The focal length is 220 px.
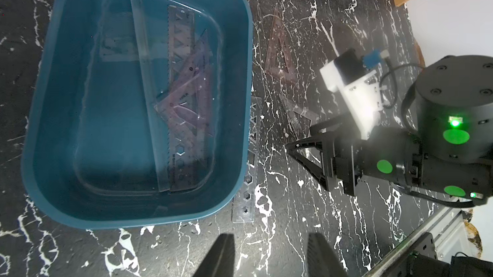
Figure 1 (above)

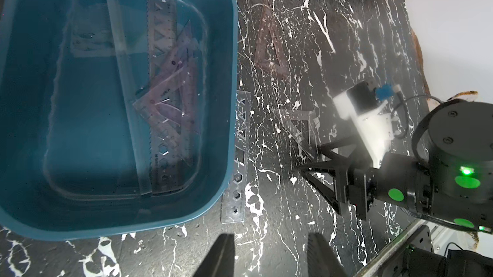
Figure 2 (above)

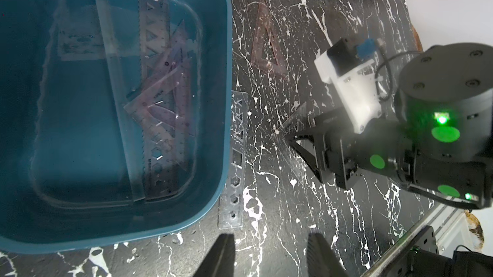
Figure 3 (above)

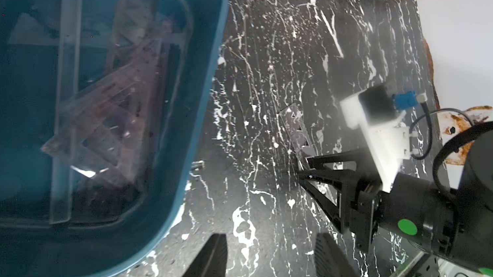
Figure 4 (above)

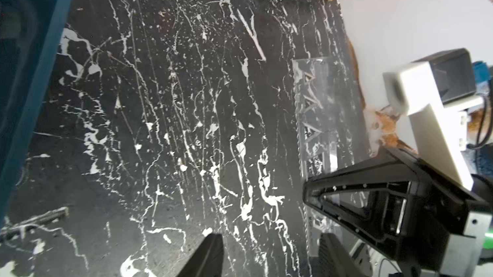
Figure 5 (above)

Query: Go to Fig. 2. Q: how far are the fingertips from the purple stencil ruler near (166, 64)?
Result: 22.8 cm.
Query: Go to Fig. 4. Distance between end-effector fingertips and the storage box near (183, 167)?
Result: 9.2 cm.
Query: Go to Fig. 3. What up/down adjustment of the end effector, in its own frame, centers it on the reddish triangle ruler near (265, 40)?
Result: 3.8 cm up.
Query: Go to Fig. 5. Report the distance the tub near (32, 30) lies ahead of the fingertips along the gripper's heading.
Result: 11.5 cm.
